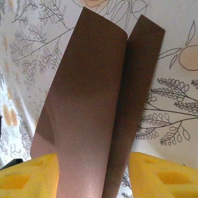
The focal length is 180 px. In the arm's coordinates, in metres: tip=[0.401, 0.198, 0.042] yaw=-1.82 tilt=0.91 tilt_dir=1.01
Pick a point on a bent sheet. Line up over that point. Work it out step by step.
Bent sheet: pixel (90, 98)
Spot straight below the gripper: (106, 155)
Gap right in the image ~ -0.005 m
Gap up in the image ~ 0.032 m
Image right, in the arm's axes = (cos(yaw), sin(yaw)) = (cos(-1.82), sin(-1.82)) = (-0.247, -0.969)
Image up, in the arm's axes = (-sin(yaw), cos(yaw)) = (0.969, -0.247)
Move = gap right * image right + gap up * image up = -0.005 * (-0.247, -0.969) + 0.032 * (0.969, -0.247) = (0.032, -0.003) m
New position = tip + move = (0.401, 0.198) + (0.032, -0.003) = (0.433, 0.195) m
Distance to move = sqrt(0.032**2 + (-0.003)**2) = 0.032 m
Lined up to begin with (within 0.02 m)? 0.032 >= 0.02, so no
